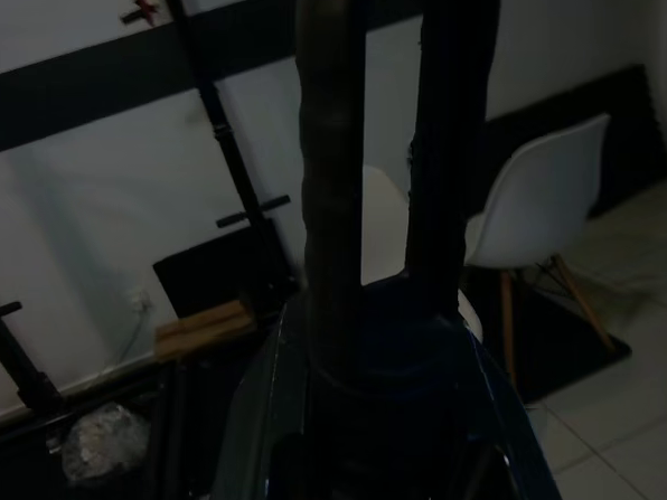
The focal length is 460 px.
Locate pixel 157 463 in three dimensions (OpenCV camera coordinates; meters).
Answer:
(-0.487, 0.589, 1.239)

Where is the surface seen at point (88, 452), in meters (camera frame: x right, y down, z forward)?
(-0.785, 0.649, 1.440)

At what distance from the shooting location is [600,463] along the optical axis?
1.05 metres

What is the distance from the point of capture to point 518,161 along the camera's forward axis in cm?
98.3

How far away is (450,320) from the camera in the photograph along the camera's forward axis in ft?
0.24

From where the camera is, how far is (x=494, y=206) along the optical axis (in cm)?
104.9

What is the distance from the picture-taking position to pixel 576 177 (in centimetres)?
108.8

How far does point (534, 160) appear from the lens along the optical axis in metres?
1.00

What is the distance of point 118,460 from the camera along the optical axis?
1.41 metres

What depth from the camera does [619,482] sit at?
3.326 ft

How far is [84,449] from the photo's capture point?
4.756 ft
